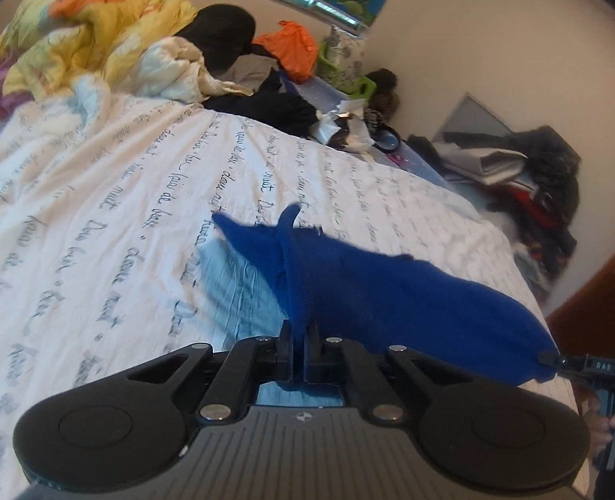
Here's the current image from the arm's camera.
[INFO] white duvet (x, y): column 109, row 214
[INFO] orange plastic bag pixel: column 290, row 47
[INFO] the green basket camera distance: 226 cm
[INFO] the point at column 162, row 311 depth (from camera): 25 cm
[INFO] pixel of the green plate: Green plate not visible
